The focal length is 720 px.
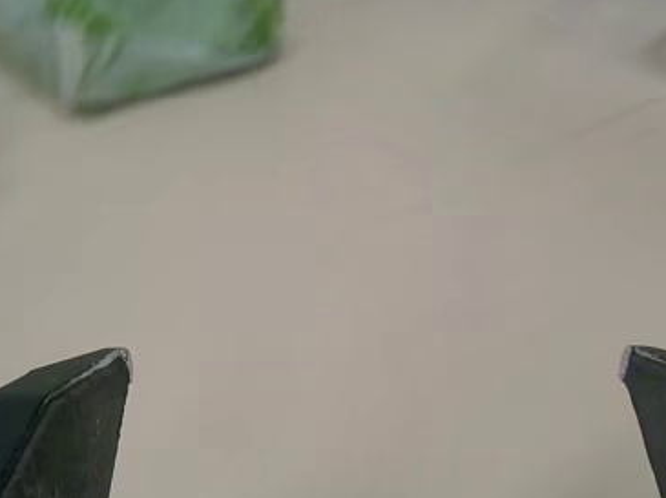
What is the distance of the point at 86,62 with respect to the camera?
384mm

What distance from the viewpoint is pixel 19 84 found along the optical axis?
44.7 cm

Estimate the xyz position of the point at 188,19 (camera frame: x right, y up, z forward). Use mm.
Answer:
(-83, 131, 420)

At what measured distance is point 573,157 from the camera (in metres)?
0.34

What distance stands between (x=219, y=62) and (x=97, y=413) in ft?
1.20

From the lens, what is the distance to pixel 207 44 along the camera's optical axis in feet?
1.38

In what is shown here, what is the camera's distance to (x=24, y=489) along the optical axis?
0.208ft

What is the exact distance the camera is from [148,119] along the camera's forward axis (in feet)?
1.31

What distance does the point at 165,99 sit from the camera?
42.2 cm

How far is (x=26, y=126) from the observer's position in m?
0.40

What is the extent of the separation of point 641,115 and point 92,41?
288mm

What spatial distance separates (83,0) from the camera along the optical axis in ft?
1.25

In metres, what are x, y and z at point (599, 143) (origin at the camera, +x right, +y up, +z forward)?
(0.128, 0.051, 0.355)

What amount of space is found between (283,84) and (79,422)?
0.38 m

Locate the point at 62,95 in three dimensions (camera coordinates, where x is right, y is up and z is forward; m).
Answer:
(-0.151, 0.085, 0.403)
